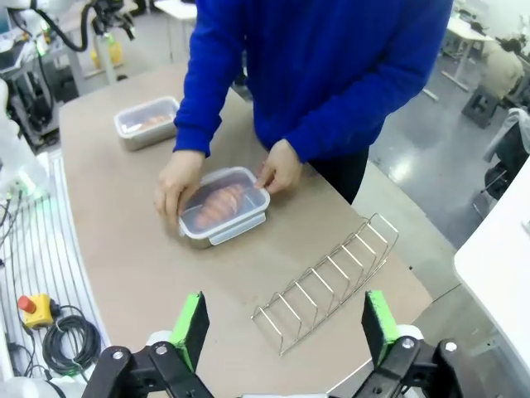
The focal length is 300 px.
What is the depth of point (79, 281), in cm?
66.5
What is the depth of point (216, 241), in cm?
59.4
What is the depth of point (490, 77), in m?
2.650
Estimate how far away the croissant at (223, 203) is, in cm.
65.4
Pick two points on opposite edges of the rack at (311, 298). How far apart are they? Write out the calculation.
True size ≈ 9.7 cm
Edges: (315, 263), (345, 301)
Size in the image = √((345 - 315)² + (301 - 263)²) = 48 px
